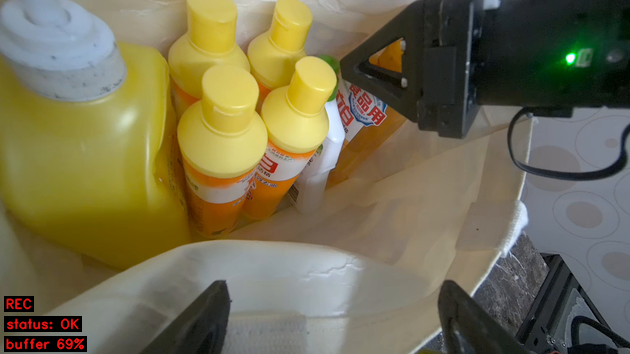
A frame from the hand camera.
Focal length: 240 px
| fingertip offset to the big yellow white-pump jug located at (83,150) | 11.4 cm to the left, 4.0 cm up and 3.8 cm forward |
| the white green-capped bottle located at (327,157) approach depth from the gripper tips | 17.3 cm |
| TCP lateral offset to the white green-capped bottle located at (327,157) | 0.6 cm to the left |
